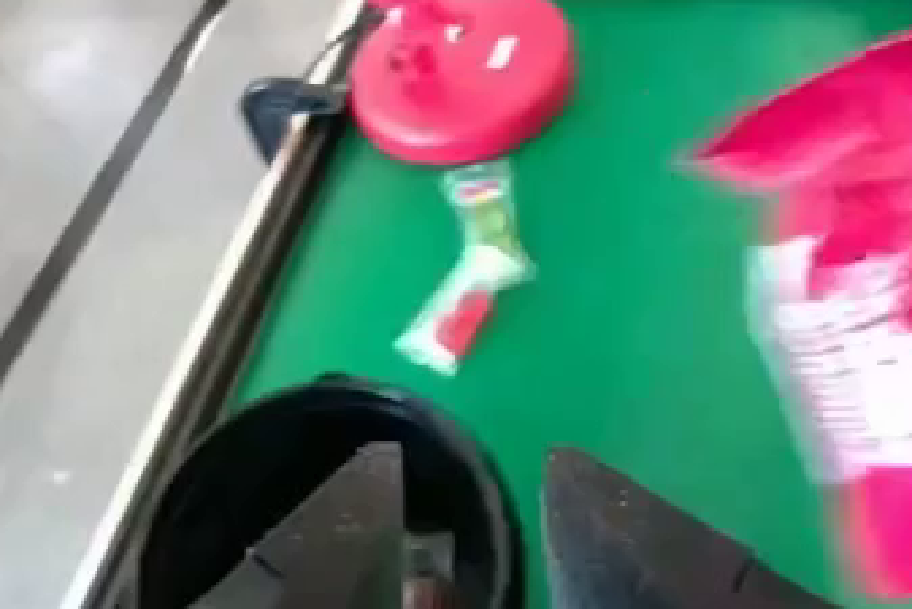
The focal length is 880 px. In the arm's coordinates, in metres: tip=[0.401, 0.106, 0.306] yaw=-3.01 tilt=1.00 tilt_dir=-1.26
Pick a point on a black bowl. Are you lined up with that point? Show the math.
Black bowl: at (234, 485)
Spot straight below the gripper: below the image
Offset right in the image ≈ -0.144 m
Offset up in the image ≈ 0.120 m
Image right, in the arm's axes = (cos(yaw), sin(yaw)) = (cos(-3.01), sin(-3.01)) = (-0.991, -0.131)
Image up, in the arm's axes = (-sin(yaw), cos(yaw)) = (0.131, -0.991)
Move = offset right × image right + offset up × image up = -0.144 × (-0.991, -0.131) + 0.120 × (0.131, -0.991) = (0.158, -0.100) m
Target = tip + move = (0.401, 0.106) + (0.158, -0.100) = (0.559, 0.006) m
Distance to move = √(0.158² + (-0.100)²) = 0.187 m
Lined up (within 0.02 m)? 0.187 ≥ 0.02, so no
